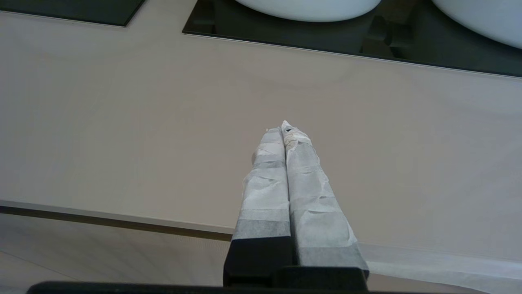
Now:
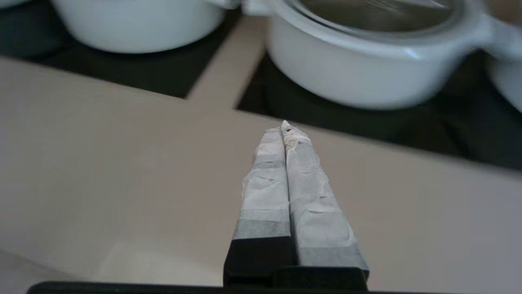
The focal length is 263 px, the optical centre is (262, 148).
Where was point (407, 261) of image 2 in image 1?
[374, 145]
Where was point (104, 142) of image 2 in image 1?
[27, 73]
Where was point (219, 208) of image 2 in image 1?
[176, 122]
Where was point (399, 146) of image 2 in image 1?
[355, 54]
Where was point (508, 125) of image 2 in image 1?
[447, 31]
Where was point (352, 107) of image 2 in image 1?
[305, 24]
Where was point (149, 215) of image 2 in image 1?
[94, 137]
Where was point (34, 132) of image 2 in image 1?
out of view
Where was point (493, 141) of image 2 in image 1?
[437, 44]
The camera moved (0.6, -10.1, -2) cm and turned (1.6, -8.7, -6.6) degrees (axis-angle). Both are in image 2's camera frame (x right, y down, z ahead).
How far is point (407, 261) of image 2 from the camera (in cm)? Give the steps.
Match in image 1: (374, 145)
Lens distortion: small
Corrected for the turn = (374, 145) rotated by (-1.6, 8.7, 6.6) degrees = (424, 169)
Parallax in y = 169 - 261 = -92 px
Pixels from centre = 169 - 148 = 21 px
Depth = (focal length * move down - pixels from centre * move ahead) / parallax = (263 * (-10.1) - 21 * (-2)) / (-92) = (-2656.3 - (-42)) / (-92) = -2614.3 / (-92) = 28.4 cm
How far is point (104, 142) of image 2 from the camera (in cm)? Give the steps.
Match in image 1: (27, 73)
Lens distortion: small
Corrected for the turn = (27, 73) rotated by (-1.6, 8.7, 6.6) degrees = (100, 67)
Parallax in y = 67 - 142 = -75 px
Pixels from centre = 67 - 148 = -81 px
Depth = (focal length * move down - pixels from centre * move ahead) / parallax = (263 * (-10.1) - (-81) * (-2)) / (-75) = (-2656.3 - 162) / (-75) = -2818.3 / (-75) = 37.6 cm
